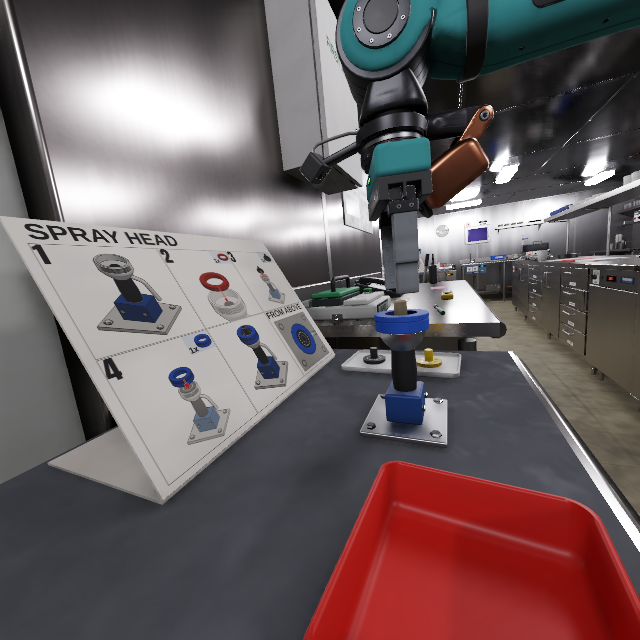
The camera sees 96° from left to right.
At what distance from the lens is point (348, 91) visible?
98.6 cm

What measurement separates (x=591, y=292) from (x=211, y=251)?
9.093 feet

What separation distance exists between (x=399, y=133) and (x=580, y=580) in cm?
33.8

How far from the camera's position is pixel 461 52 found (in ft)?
0.816

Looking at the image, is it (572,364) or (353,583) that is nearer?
(353,583)

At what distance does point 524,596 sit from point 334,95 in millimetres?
1082

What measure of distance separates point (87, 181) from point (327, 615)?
53.4 centimetres

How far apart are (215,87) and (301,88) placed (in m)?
0.283

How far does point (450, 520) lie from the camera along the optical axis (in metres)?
0.198

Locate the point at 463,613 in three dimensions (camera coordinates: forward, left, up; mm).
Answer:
(147, -74, -150)

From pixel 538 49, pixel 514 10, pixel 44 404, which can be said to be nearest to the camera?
pixel 514 10

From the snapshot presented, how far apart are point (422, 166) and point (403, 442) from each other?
26.5cm

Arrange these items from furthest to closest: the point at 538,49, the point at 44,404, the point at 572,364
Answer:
the point at 572,364 → the point at 44,404 → the point at 538,49

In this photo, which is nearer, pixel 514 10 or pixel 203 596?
pixel 203 596

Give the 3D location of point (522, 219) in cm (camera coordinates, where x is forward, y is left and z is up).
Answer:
(645.9, -456.4, 226.5)

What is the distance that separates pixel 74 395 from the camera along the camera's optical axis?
1.423 feet

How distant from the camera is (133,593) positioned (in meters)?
0.177

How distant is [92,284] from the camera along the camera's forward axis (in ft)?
0.978

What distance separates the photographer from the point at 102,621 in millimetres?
164

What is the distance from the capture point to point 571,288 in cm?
249.9

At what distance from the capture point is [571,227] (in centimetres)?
615.0

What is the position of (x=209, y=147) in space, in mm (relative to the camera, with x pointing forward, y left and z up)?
(607, 234, 365)
